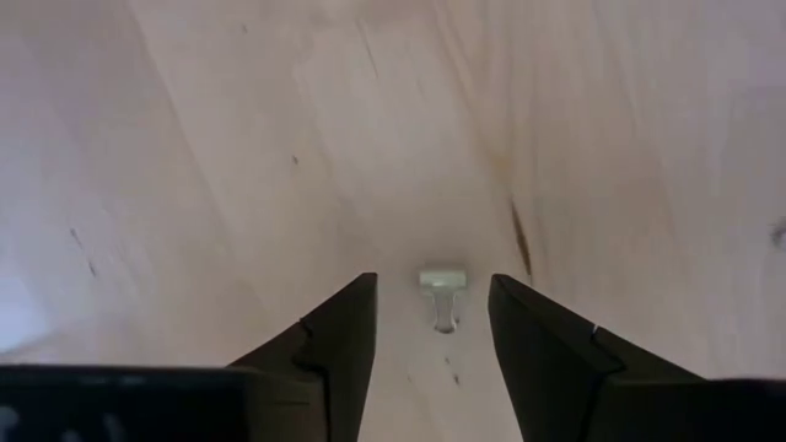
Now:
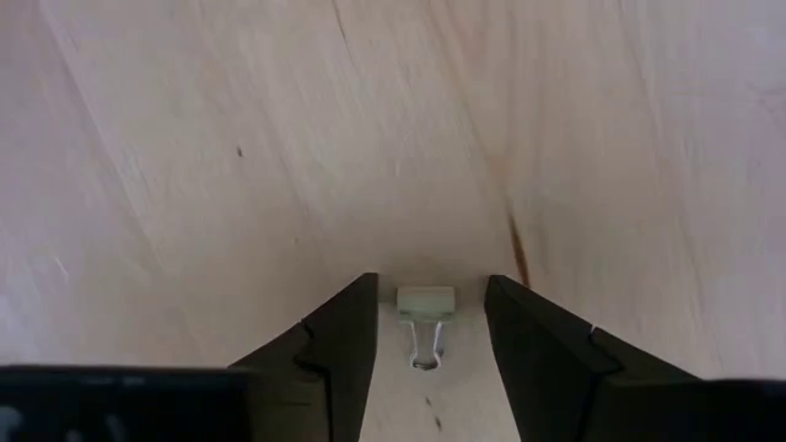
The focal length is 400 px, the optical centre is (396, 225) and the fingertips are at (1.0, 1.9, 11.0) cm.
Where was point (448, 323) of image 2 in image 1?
[462, 295]
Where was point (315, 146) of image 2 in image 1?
[353, 154]
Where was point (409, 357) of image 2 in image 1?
[430, 323]
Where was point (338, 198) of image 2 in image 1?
[371, 196]
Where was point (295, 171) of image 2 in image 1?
[337, 175]
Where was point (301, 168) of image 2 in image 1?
[342, 173]
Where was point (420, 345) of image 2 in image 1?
[440, 313]
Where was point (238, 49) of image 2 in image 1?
[292, 76]
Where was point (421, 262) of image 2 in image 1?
[438, 247]
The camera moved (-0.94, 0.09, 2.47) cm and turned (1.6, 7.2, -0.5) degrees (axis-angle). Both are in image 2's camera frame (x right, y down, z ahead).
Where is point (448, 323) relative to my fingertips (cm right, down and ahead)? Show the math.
Same point in image 1: (462, 295)
Lens distortion: small
Without the rotation = (462, 295) rotated by (-1.6, -7.2, 0.5) degrees = (411, 306)
Shift in x = 411 - 448 = -37 px
Pixels from centre = 411 - 396 = 15 px
Depth = (focal length · move right - pixels from centre · move ahead) / shift = (400 · (-0.94) - 15 · 2.47) / (-37) = (-376 - 37.05) / (-37) = -413.05 / (-37) = 11.2 cm
Right of the camera = (x - centre x) · depth / focal length = (448 - 396) · 11.2 / 400 = 1.5 cm
Down from the camera = (y - centre y) · depth / focal length = (323 - 225) · 11.2 / 400 = 2.7 cm
Offset = (right, down, depth) - fingertips = (1.5, 2.7, 11.2) - (1.0, 1.9, 11.0) = (0.5, 0.8, 0.2) cm
If I closed now, would that point be between the fingertips? yes
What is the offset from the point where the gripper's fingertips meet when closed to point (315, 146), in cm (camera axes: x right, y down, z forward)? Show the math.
Same point in image 1: (353, 154)
Lens distortion: small
Without the rotation = (353, 154) rotated by (-1.6, -7.2, 0.5) degrees = (302, 163)
Shift in y = 163 - 146 = 17 px
Pixels from centre = 163 - 225 = -62 px
Depth = (focal length · move down - pixels from centre · move ahead) / shift = (400 · 0.09 - (-62) · 2.47) / 17 = (36 - (-153.14)) / 17 = 189.14 / 17 = 11.1 cm
Right of the camera = (x - centre x) · depth / focal length = (315 - 396) · 11.1 / 400 = -2.2 cm
Down from the camera = (y - centre y) · depth / focal length = (146 - 225) · 11.1 / 400 = -2.2 cm
Offset = (right, down, depth) - fingertips = (-2.2, -2.2, 11.1) - (1.0, 1.9, 11.0) = (-3.2, -4.1, 0.1) cm
If I closed now, would that point be between the fingertips? no
